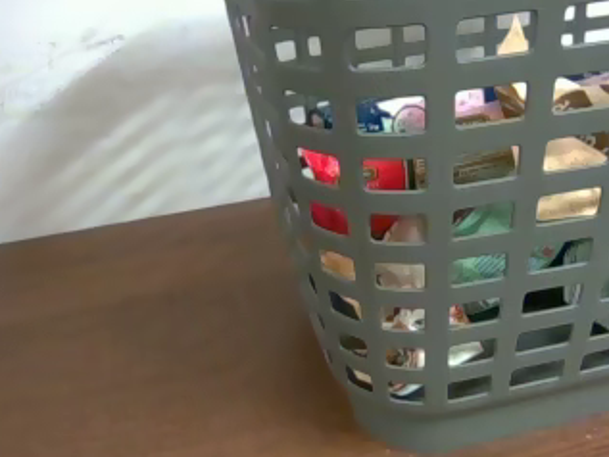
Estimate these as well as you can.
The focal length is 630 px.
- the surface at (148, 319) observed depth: 46.0 centimetres
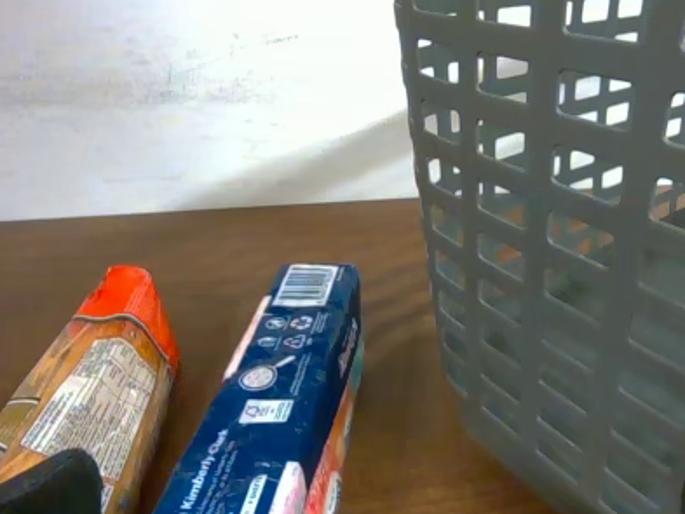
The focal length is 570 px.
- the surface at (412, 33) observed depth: 20.4 centimetres
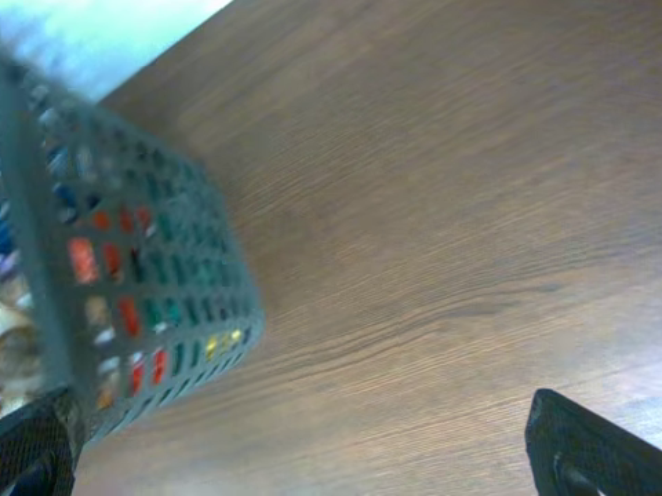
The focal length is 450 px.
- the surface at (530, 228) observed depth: 38.8 centimetres
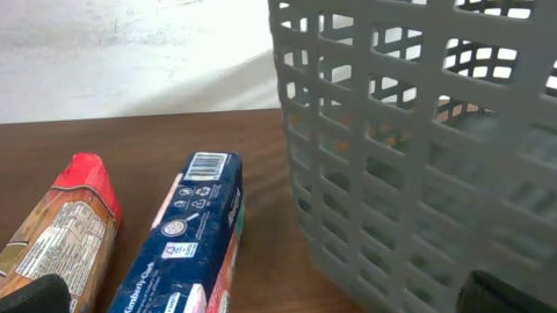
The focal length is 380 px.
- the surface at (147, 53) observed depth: 55.8 centimetres
